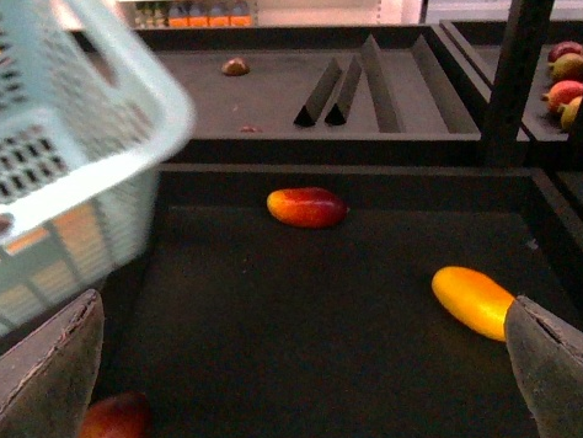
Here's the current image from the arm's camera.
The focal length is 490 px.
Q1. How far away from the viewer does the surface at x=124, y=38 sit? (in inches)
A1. Depth: 12 inches.

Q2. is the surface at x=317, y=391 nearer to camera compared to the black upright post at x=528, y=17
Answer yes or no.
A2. yes

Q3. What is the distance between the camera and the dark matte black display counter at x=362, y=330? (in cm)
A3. Maybe 62 centimeters.

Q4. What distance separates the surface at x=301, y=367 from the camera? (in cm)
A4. Close to 57 centimeters.

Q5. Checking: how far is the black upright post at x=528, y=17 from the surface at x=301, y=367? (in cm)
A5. Roughly 55 centimeters in a straight line.

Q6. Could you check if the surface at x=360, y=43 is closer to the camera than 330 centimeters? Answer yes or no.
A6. yes

